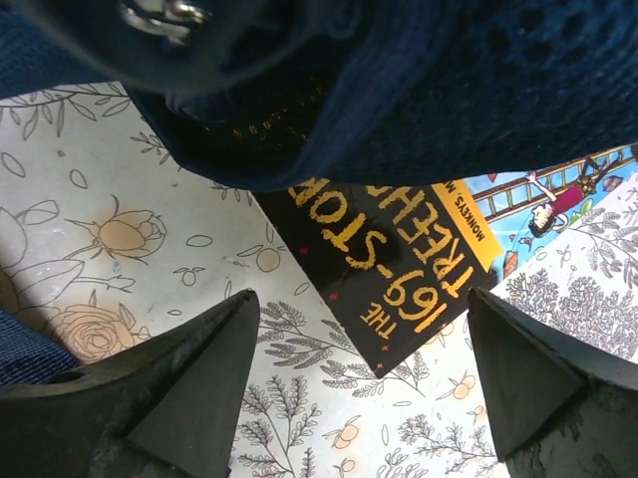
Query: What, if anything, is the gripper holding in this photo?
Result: The gripper's jaws are open and do not appear to be holding anything.
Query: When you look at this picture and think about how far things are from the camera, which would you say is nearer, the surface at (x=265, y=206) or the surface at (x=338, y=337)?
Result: the surface at (x=265, y=206)
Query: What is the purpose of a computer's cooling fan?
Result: A cooling fan moves air through the computer to carry heat away from its components.
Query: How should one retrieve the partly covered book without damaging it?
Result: One should first move aside the item lying over it, then lift the book gently so that its cover and corners do not bend.
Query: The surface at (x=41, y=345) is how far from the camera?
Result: 0.141 m
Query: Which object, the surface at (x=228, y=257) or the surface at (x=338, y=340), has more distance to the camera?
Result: the surface at (x=338, y=340)
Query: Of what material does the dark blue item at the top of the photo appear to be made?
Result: It appears to be made of fabric with a mesh-like texture.
